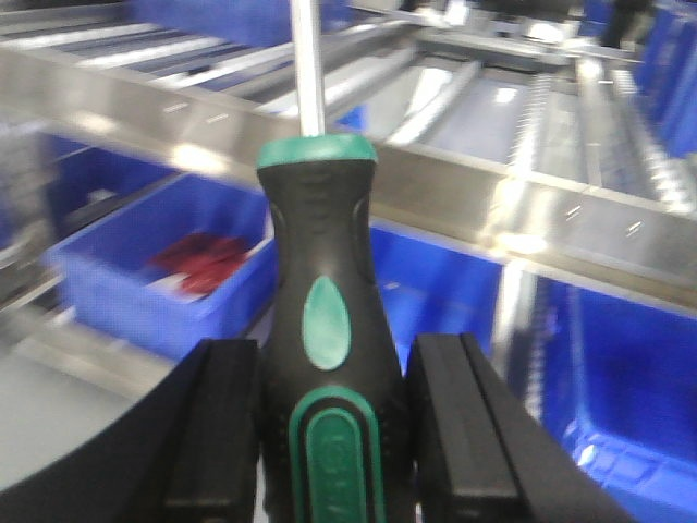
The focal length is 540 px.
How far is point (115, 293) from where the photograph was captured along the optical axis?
1030 mm

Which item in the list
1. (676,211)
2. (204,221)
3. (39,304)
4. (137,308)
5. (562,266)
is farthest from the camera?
(204,221)

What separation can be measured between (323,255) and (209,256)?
123.7 centimetres

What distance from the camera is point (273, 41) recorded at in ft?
3.54

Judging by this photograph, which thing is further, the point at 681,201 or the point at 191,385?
the point at 681,201

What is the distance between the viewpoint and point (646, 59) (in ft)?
3.11

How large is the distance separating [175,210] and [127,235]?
137 millimetres

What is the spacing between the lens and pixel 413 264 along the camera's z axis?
1.28m

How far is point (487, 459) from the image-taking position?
79 millimetres

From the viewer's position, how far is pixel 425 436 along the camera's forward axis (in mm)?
94

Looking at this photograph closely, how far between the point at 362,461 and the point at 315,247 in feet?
0.13

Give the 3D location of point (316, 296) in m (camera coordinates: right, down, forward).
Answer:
(-0.004, 0.011, 0.104)

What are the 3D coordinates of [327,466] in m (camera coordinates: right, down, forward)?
(-0.002, 0.041, 0.097)

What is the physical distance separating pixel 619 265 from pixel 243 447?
0.57 m

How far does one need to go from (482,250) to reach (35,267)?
1.04 metres

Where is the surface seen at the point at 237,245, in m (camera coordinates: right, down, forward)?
(-0.248, 0.020, 1.359)

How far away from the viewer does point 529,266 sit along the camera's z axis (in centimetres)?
56.3

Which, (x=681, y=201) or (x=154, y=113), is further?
(x=154, y=113)

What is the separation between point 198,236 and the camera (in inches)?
52.61

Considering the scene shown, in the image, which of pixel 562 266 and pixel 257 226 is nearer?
pixel 562 266

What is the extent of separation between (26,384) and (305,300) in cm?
154.5

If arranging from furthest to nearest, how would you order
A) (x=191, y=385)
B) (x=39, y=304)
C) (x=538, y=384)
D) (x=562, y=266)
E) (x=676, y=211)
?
(x=39, y=304), (x=538, y=384), (x=562, y=266), (x=676, y=211), (x=191, y=385)

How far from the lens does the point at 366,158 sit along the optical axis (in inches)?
4.33
